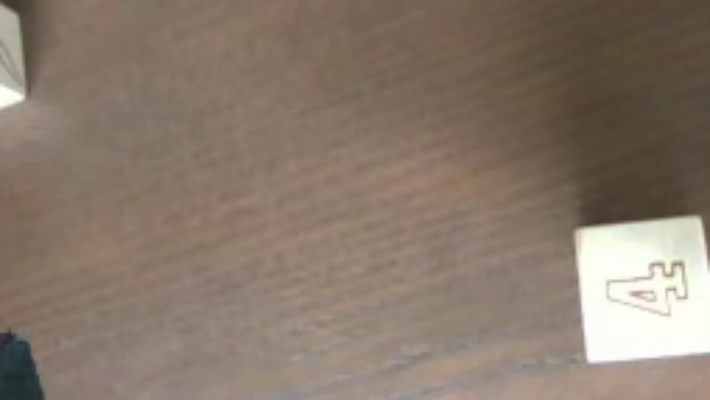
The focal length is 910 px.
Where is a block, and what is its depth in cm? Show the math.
Position in the image: (641, 258)
Edges: (640, 221), (654, 357)
Size in pixels = √((654 - 640)² + (357 - 221)²) = 137 px
Actual size ≈ 3.0 cm
Distance = focal length × actual size / size in pixels = 910 × 3.0 / 137 = 19.9 cm
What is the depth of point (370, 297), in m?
0.244
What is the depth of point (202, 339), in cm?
24.8
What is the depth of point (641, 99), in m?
0.248
